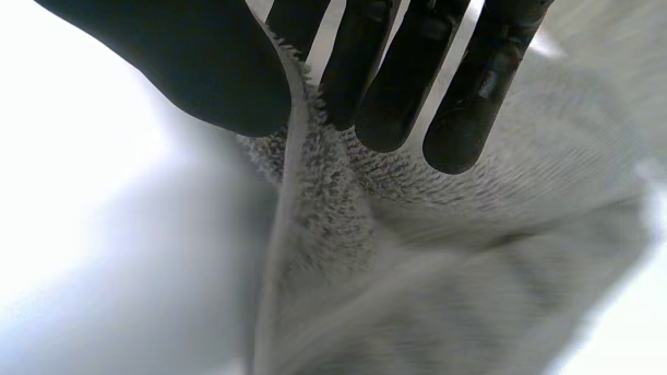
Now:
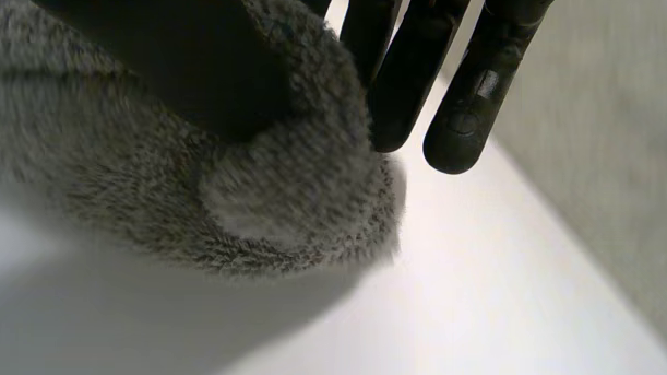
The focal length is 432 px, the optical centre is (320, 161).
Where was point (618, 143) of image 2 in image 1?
out of view
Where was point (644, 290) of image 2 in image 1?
out of view
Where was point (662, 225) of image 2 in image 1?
out of view
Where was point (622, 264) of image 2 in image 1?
out of view
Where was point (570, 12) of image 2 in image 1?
out of view
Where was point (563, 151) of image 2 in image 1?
out of view
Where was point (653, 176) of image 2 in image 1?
out of view
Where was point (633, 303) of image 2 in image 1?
out of view
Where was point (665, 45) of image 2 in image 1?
out of view
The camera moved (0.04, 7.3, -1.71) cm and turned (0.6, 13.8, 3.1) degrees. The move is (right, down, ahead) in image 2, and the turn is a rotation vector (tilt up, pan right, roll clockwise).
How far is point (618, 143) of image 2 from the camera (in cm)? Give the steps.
Match in image 1: out of view, so can't triangulate
Estimated depth ≈ 55.4 cm
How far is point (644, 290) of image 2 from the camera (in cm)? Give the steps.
Match in image 1: out of view, so can't triangulate
Estimated depth ≈ 55.9 cm
